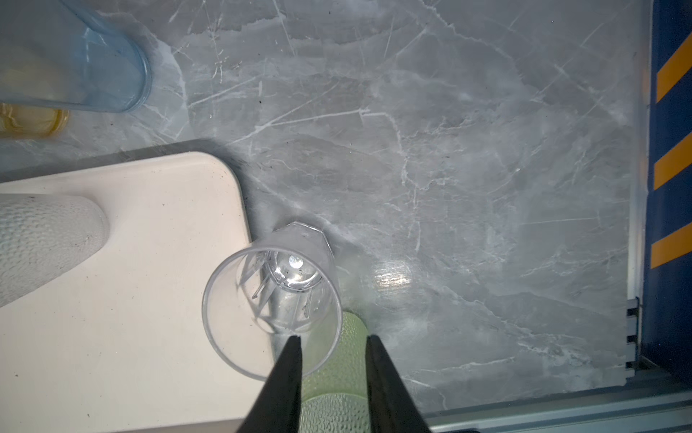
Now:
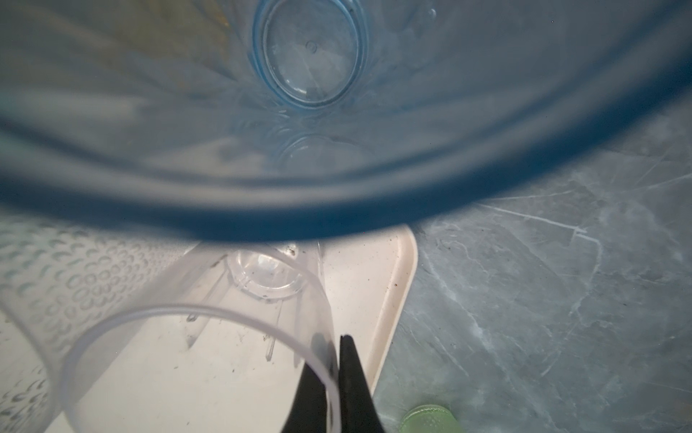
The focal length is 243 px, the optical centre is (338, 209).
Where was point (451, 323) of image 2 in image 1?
[308, 228]
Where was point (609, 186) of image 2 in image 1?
[364, 67]
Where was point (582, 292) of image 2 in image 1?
[401, 160]
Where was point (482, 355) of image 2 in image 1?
[351, 249]
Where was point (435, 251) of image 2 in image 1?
[262, 173]
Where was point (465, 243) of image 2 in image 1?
[280, 158]
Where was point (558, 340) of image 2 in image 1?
[409, 211]
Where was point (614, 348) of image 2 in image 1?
[467, 200]
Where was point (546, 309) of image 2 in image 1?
[380, 187]
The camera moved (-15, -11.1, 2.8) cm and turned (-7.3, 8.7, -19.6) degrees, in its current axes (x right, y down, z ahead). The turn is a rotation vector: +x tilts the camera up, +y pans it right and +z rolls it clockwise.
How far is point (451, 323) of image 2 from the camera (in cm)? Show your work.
In image 1: (308, 228)
Lens distortion: small, but non-square pixels can throw off triangulation
Depth ≈ 19.1 cm
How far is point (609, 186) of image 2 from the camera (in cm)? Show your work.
In image 1: (364, 67)
Lens distortion: small, but non-square pixels can throw off triangulation
Depth ≈ 16.2 cm
